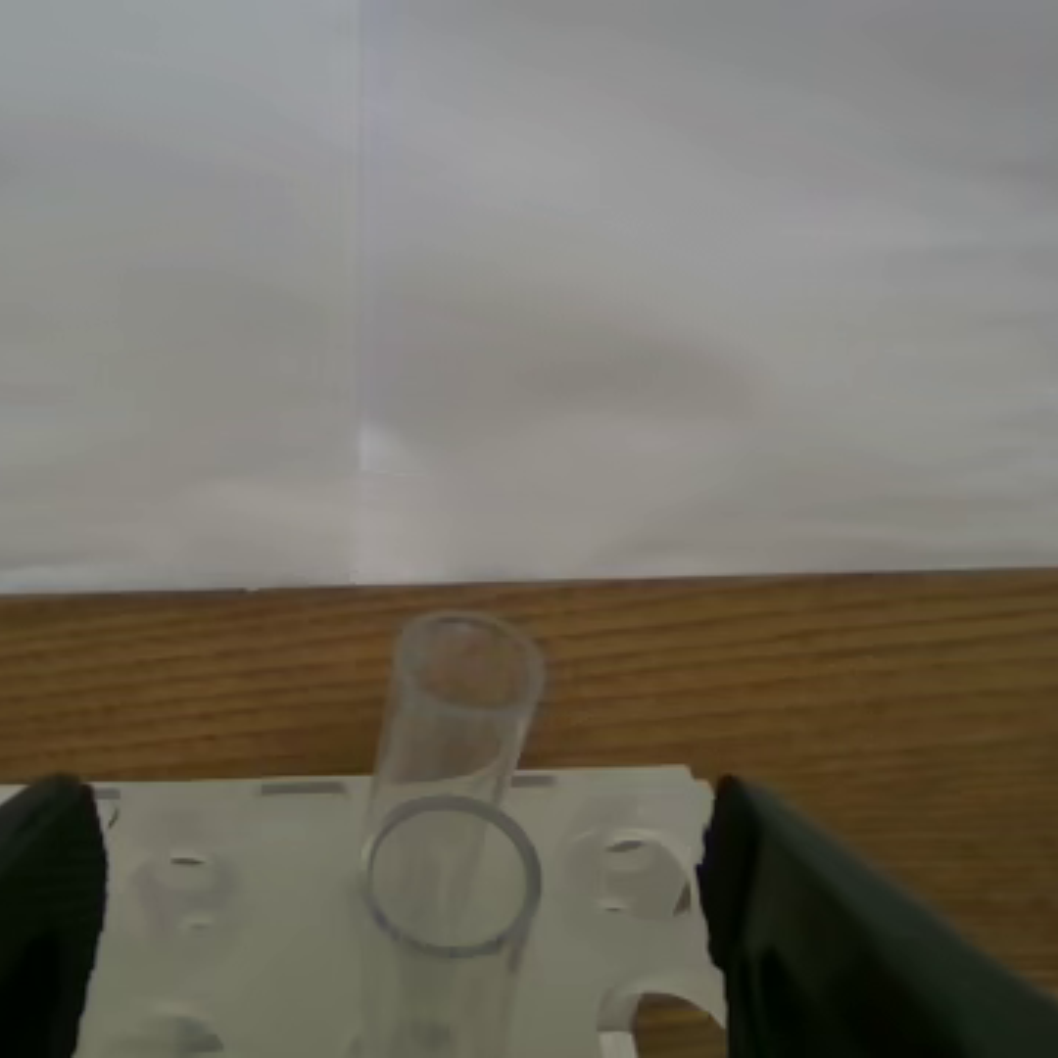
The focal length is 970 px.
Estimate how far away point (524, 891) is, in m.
0.133
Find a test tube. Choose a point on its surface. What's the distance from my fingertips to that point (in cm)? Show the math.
Where the fingertips would meet: pixel (401, 834), depth ≈ 9.9 cm
Test tube: pixel (456, 971), depth ≈ 12.5 cm
Forward = object depth − fingertip depth = 12.5 − 9.9 = 2.6 cm
Right of the fingertips ≈ 0.7 cm
Down from the fingertips ≈ 2.6 cm
Total distance = √(forward² + right² + down²) = √(2.6² + 0.7² + 2.6²) = 3.7 cm
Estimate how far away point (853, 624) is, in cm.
31.1
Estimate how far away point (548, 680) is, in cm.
29.1
